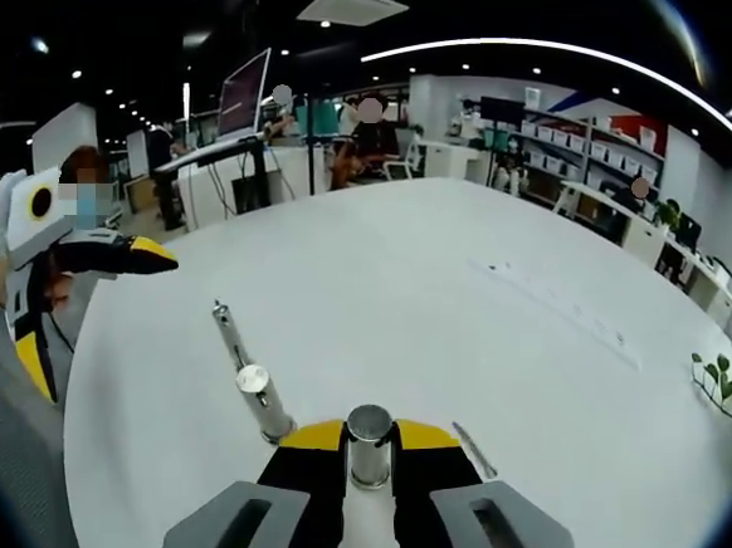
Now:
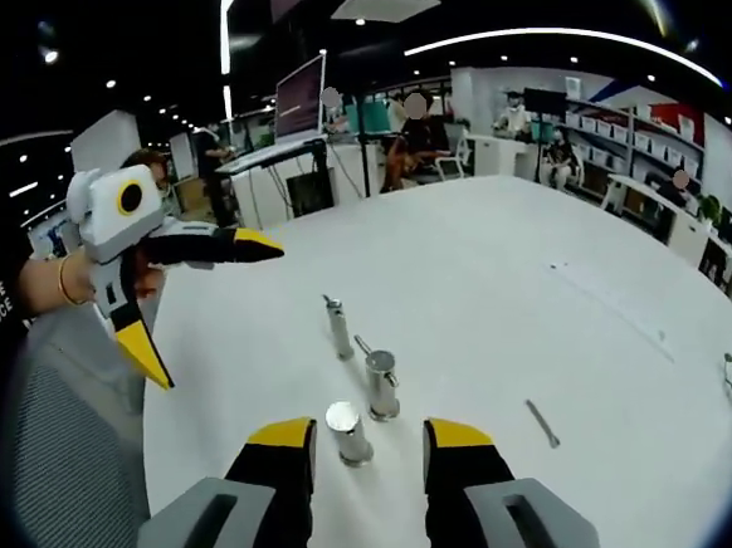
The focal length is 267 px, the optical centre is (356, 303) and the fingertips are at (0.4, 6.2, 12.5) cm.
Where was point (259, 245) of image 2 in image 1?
[153, 255]
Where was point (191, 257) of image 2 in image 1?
[96, 265]
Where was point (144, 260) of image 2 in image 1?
[56, 267]
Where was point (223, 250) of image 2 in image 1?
[122, 260]
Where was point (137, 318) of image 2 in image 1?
[33, 329]
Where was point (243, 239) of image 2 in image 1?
[138, 248]
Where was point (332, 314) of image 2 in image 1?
[219, 321]
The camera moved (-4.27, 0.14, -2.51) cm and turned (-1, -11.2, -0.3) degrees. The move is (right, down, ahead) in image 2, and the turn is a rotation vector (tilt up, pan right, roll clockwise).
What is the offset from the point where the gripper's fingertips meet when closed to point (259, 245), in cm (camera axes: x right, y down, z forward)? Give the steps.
In image 1: (153, 255)
Lens distortion: too large to triangulate
Depth ≈ 21.6 cm
Right of the camera ≈ -8.3 cm
Down from the camera ≈ -4.9 cm
From the fingertips = (right, down, depth) - fingertips = (-8.3, -4.9, 21.6) - (0.4, 6.2, 12.5) = (-8.7, -11.1, 9.1) cm
Would the fingertips close on that exact spot? no
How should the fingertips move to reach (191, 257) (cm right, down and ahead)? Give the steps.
In image 1: (96, 265)
Lens distortion: too large to triangulate
Depth ≈ 20.5 cm
Right of the camera ≈ -14.8 cm
Down from the camera ≈ -4.1 cm
From the fingertips = (right, down, depth) - fingertips = (-14.8, -4.1, 20.5) - (0.4, 6.2, 12.5) = (-15.2, -10.3, 8.0) cm
Would the fingertips close on that exact spot? no
